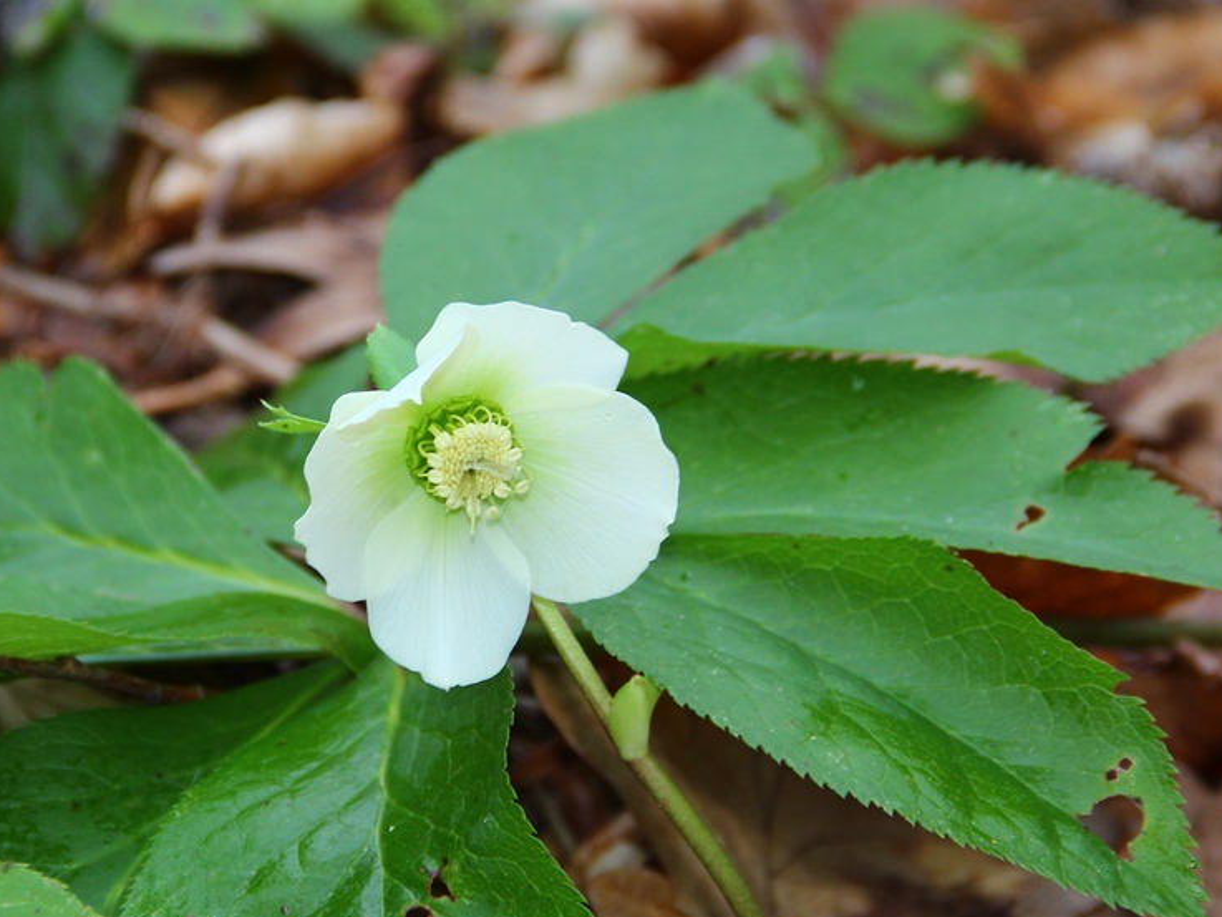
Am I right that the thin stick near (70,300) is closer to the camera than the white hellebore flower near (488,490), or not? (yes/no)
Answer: No.
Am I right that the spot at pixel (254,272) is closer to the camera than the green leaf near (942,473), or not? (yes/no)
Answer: No.
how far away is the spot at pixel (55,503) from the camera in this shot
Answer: Roughly 30.5 cm.
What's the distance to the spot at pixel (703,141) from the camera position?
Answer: The camera is 32.7 cm from the spot at pixel (703,141).
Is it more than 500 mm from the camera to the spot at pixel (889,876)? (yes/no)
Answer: No.
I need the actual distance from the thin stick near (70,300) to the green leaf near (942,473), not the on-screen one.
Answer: I'd say 23.8 cm.
